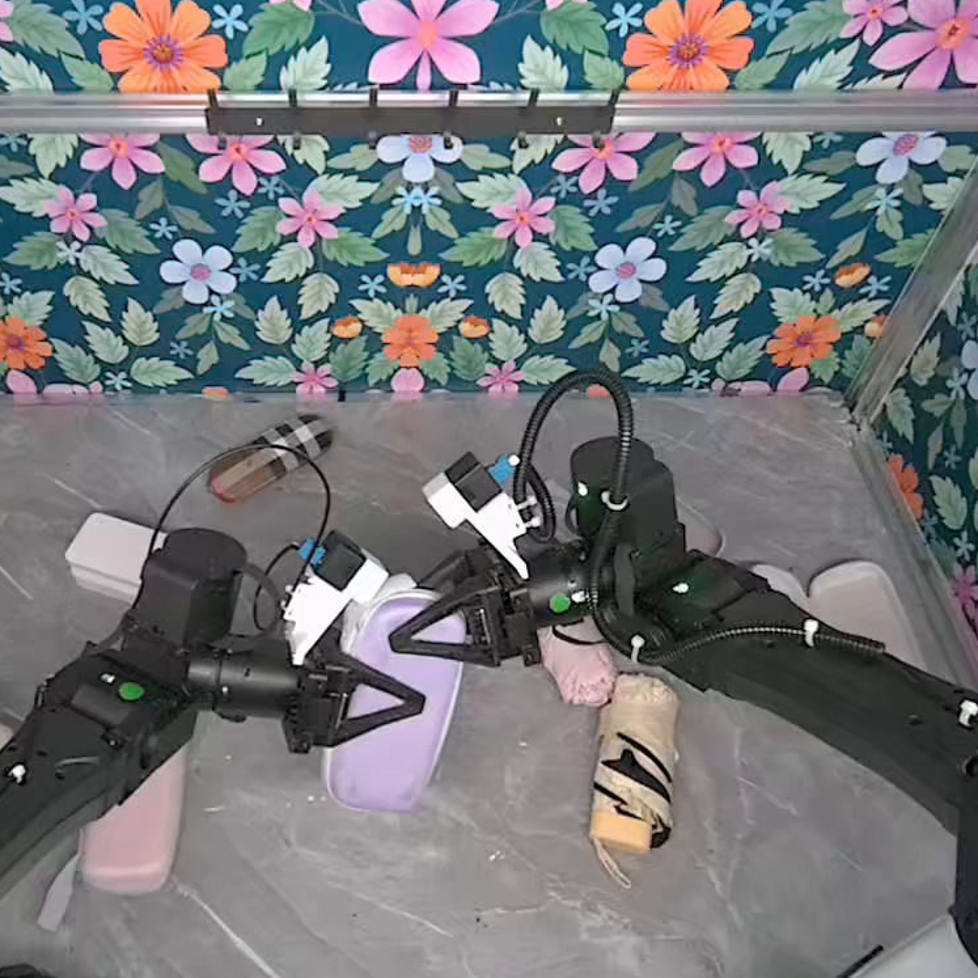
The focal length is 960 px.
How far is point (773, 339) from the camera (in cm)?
119.9
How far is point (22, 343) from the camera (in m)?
1.203
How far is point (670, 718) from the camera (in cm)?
92.4
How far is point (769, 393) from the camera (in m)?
1.270
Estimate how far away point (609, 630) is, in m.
0.662
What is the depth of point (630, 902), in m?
0.844
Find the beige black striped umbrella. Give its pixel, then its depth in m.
(642, 715), 0.912 m
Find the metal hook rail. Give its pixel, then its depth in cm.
(291, 121), 93.6 cm
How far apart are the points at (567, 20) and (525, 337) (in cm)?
39.2
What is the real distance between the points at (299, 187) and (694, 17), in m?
0.420
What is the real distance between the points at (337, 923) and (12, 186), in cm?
81.2
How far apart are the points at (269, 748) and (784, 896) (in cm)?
48.3
